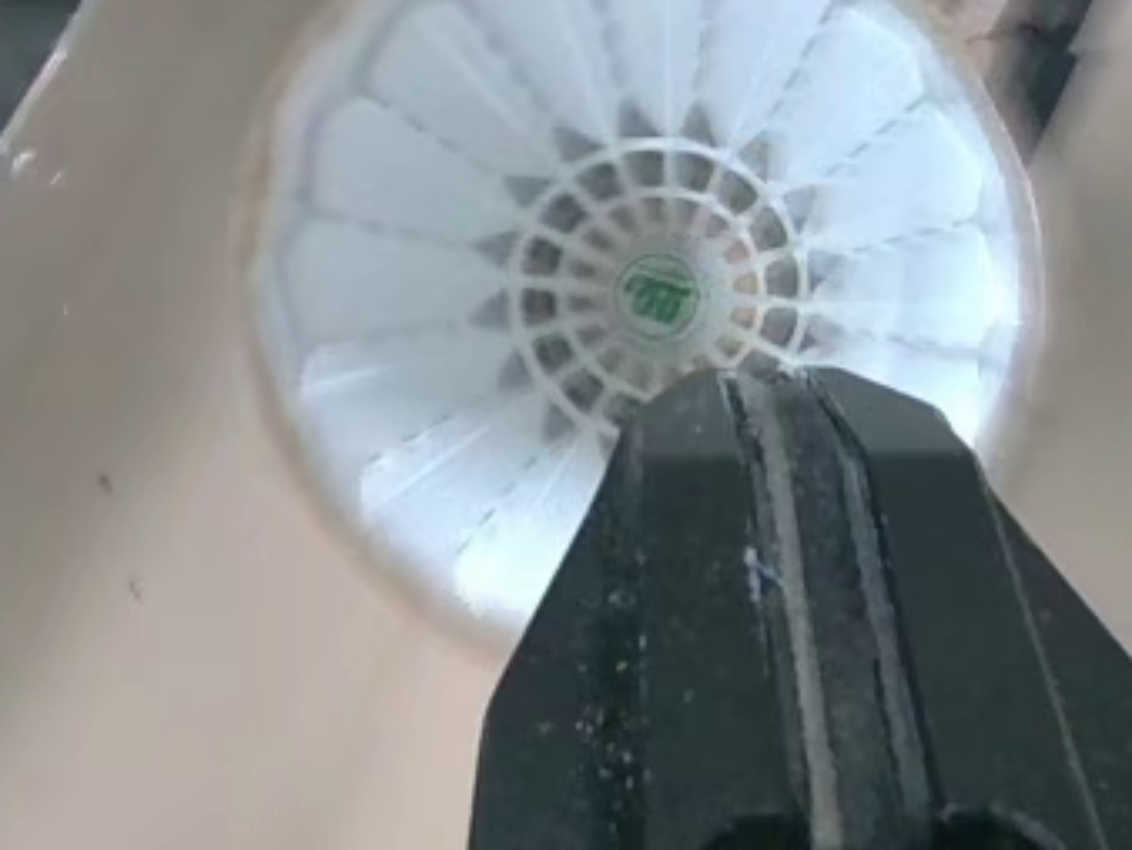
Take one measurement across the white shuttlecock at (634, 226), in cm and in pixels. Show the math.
Physical size ≈ 7.4 cm
Endpoints: (270, 370), (978, 91)
Apparent size = √((978 - 270)² + (370 - 91)²) = 761 px
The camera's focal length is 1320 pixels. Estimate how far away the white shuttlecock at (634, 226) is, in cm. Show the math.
Depth = focal length × physical size / apparent size = 1320 × 7.4 / 761 = 12.8 cm
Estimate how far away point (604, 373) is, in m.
0.14
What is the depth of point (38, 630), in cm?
21.6
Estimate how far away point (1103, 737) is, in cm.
6.1
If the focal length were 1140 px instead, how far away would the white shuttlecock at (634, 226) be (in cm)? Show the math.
Depth = focal length × physical size / apparent size = 1140 × 7.4 / 761 = 11.1 cm
